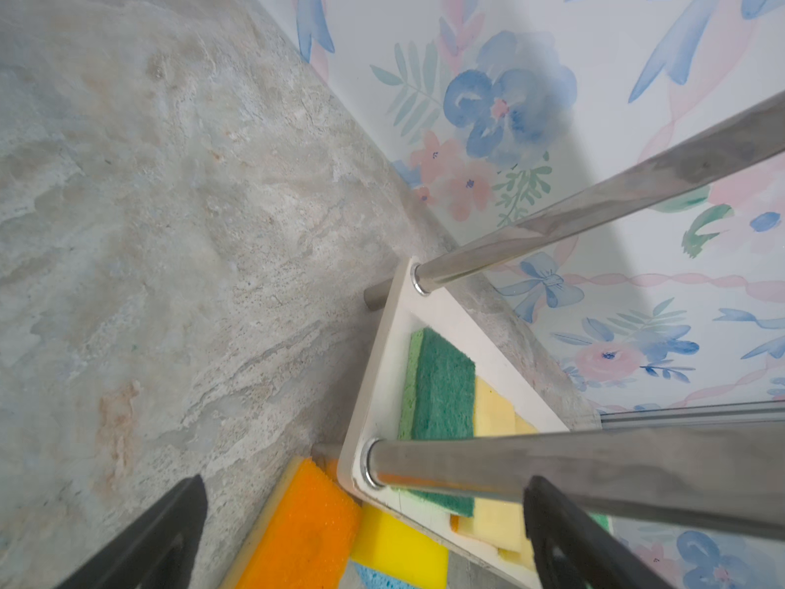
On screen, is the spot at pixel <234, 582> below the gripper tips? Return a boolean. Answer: True.
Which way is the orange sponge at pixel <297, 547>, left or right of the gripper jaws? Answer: For the orange sponge at pixel <297, 547>, it's left.
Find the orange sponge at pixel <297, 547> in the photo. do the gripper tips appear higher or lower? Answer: In the photo, the gripper tips appear higher than the orange sponge at pixel <297, 547>.
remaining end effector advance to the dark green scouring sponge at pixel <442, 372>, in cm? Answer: 14.9cm more.
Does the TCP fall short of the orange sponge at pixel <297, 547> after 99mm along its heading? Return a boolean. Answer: false
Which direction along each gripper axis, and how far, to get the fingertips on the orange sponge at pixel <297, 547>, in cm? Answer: Move 4.2cm to the left, 14.2cm down and 6.7cm forward.
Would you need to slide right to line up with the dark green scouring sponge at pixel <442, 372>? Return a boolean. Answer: true
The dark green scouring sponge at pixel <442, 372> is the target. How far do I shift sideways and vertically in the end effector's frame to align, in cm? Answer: Shift 6.4cm to the right and 7.4cm down.
